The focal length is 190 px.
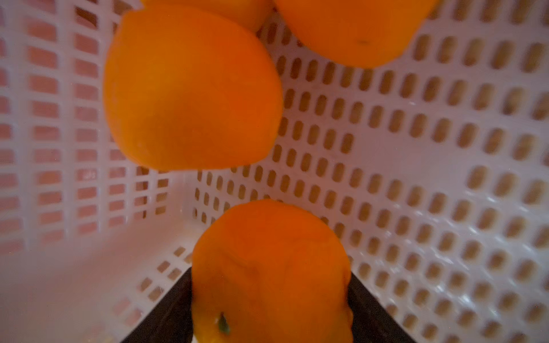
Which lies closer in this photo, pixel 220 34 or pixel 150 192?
pixel 220 34

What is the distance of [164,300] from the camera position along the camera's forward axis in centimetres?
7.2

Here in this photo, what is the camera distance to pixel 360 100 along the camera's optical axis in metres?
0.10

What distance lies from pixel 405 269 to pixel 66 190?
0.18 m

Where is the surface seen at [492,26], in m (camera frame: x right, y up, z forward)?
(0.091, 0.054, 0.078)

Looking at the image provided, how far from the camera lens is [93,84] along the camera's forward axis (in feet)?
0.32

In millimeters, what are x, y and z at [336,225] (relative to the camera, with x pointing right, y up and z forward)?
(40, -32, 112)

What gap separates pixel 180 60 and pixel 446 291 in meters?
0.15

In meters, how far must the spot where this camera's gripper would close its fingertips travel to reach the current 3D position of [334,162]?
0.07

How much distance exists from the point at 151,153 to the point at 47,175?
6.7 centimetres

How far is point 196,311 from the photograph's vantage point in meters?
0.08

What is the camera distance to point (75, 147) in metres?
0.10

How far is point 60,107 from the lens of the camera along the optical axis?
9.0 centimetres

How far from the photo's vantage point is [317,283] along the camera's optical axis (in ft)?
0.24

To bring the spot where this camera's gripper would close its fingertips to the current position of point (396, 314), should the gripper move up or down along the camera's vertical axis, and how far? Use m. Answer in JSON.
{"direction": "down", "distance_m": 0.026}

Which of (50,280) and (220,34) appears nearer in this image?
(220,34)

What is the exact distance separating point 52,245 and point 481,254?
21.5 cm

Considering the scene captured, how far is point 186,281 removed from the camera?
83 mm

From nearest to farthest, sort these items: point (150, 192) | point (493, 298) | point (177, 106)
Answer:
point (177, 106), point (493, 298), point (150, 192)

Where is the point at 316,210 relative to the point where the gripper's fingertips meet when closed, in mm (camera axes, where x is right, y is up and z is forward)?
(28, 27, 20)

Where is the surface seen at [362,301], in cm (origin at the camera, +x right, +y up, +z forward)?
(3.5, -4.7, 7.2)

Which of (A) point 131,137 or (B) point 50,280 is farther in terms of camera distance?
(B) point 50,280

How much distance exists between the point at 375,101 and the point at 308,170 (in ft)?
0.16

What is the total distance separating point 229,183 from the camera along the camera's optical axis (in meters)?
0.14

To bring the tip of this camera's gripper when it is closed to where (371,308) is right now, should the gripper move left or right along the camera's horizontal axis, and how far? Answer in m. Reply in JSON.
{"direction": "right", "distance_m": 0.036}

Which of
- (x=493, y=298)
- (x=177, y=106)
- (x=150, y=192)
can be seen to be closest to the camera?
(x=177, y=106)
